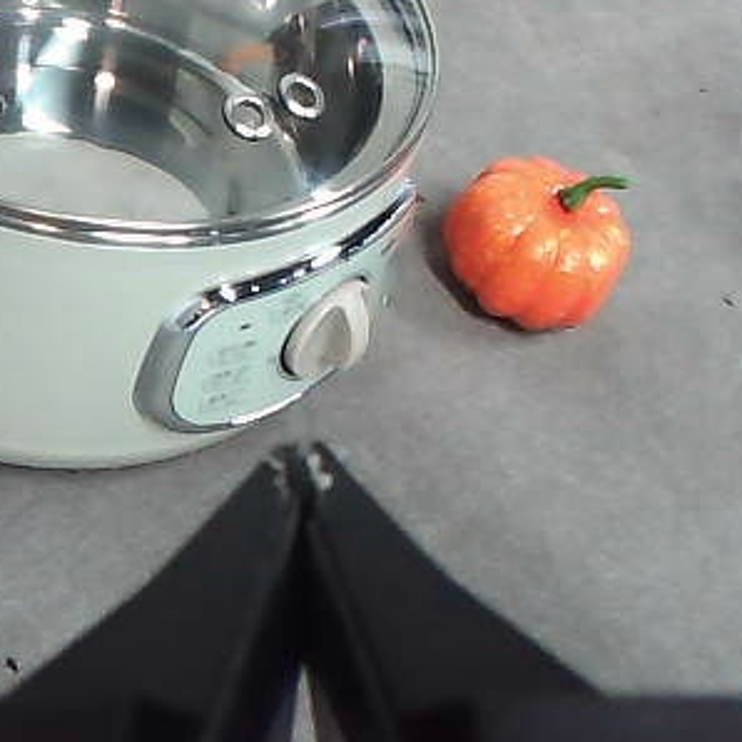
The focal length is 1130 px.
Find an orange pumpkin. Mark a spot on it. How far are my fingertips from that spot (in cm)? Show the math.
Where the fingertips would meet: at (299, 481), depth ~ 13.3 cm
Orange pumpkin: at (539, 237), depth ~ 49.0 cm
Forward = object depth - fingertip depth = 49.0 - 13.3 = 35.7 cm
Right of the fingertips ~ 10.4 cm
Down from the fingertips ~ -3.3 cm
Distance = sqrt(forward**2 + right**2 + down**2) = sqrt(35.7**2 + 10.4**2 + (-3.3)**2) = 37.3 cm
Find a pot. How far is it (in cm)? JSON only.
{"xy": [63, 88], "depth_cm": 50.5}
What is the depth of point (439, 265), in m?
0.538
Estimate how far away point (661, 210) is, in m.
0.606
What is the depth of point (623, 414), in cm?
50.0
